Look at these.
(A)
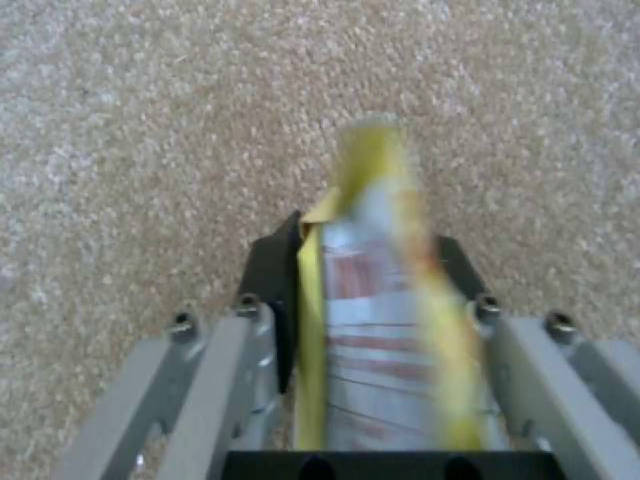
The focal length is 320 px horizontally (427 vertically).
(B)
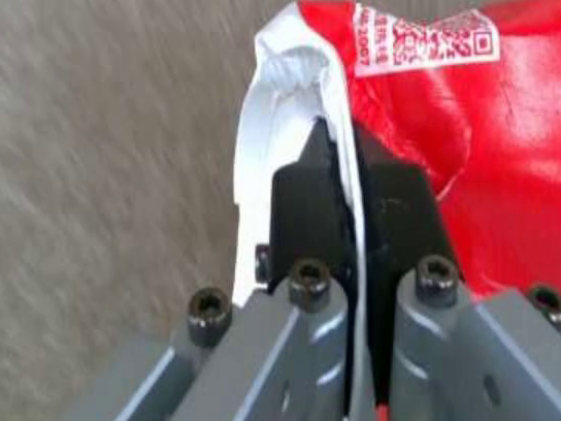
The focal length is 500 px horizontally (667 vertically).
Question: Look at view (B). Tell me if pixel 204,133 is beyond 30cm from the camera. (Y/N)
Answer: N

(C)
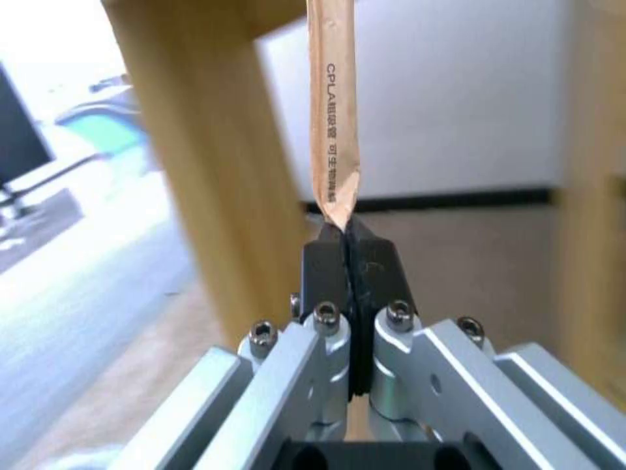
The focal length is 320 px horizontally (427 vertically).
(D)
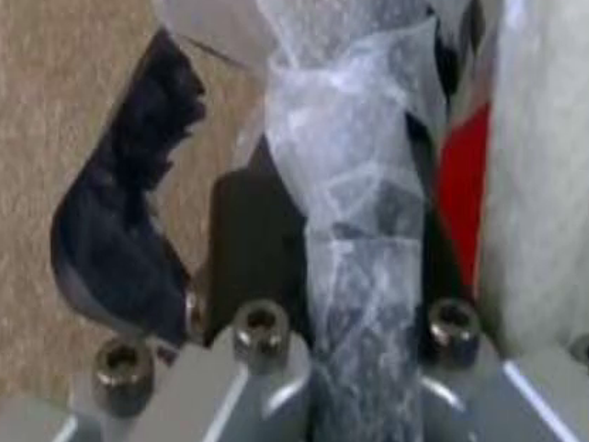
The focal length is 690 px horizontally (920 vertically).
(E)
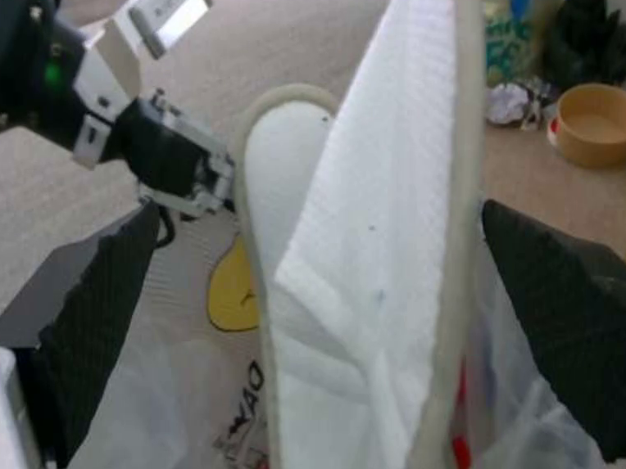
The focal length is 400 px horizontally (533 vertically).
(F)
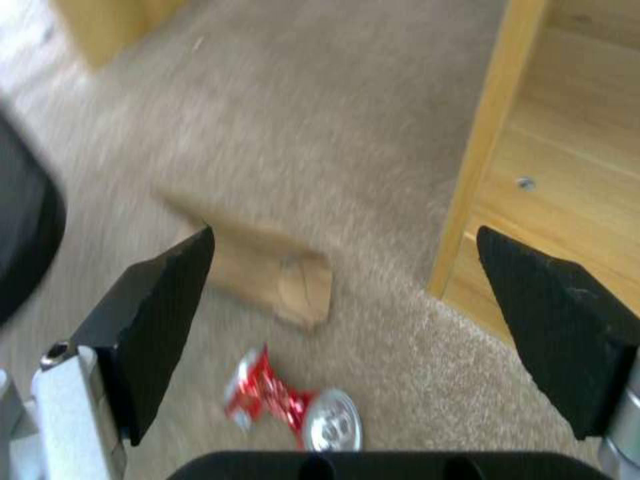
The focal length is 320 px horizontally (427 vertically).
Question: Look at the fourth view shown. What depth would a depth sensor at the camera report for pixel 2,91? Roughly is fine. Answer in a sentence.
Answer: The distance between the camera and pixel 2,91 comes out to 42cm.

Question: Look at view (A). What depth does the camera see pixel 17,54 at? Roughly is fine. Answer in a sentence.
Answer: The distance from the camera to pixel 17,54 is 16cm.

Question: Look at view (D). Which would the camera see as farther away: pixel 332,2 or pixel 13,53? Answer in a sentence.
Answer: Comparing pixel 13,53 and pixel 332,2, the more distant object is pixel 13,53.

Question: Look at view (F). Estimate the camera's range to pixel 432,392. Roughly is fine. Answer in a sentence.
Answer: In camera coordinates, pixel 432,392 has a depth of 29cm.

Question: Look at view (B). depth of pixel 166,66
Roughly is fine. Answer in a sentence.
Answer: The estimated depth of pixel 166,66 from the camera is 21cm.

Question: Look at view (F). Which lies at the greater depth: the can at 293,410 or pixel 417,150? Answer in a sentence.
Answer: Comparing pixel 417,150 and the can at 293,410, the more distant object is pixel 417,150.

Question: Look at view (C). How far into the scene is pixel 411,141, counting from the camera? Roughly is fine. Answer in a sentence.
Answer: The z-distance from the camera to pixel 411,141 is 102cm.

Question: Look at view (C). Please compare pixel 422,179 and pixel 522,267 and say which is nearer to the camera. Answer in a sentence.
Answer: Between pixel 422,179 and pixel 522,267, the one more in the foreground is pixel 522,267.

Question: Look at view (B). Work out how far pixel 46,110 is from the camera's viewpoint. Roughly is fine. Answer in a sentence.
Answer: The photo places pixel 46,110 at a depth of 21cm.

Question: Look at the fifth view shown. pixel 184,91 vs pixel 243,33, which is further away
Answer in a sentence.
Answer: Looking at pixel 184,91 and pixel 243,33, the one further back is pixel 243,33.

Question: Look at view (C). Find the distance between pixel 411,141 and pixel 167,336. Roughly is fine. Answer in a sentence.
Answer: Pixel 411,141 and pixel 167,336 are 94cm apart.

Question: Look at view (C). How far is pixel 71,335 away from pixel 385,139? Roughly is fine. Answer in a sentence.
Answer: Going straight from pixel 71,335 to pixel 385,139 covers 139cm.

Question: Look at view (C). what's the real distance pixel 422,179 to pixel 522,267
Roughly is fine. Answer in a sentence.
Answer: The estimated distance from pixel 522,267 to pixel 422,179 is 37cm.

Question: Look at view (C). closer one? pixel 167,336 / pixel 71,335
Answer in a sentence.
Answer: Between pixel 167,336 and pixel 71,335, the lens is nearest to pixel 167,336.

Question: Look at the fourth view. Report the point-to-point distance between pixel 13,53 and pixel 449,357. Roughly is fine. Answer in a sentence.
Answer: Measured in 3D, the distance from pixel 13,53 to pixel 449,357 is 39cm.

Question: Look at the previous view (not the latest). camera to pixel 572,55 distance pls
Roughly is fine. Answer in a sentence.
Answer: The camera sees pixel 572,55 at a depth of 90cm.

